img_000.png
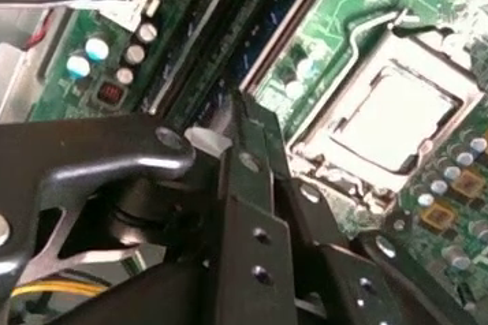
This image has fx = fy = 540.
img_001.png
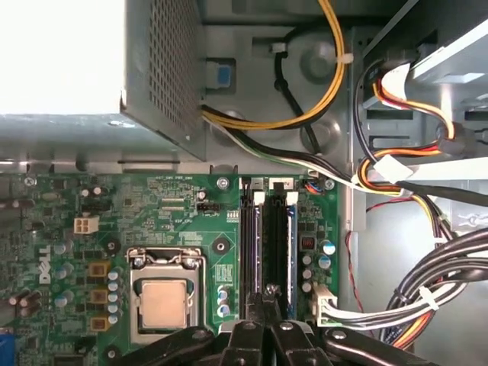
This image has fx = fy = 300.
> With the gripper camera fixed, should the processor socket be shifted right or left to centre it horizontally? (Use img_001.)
Right.
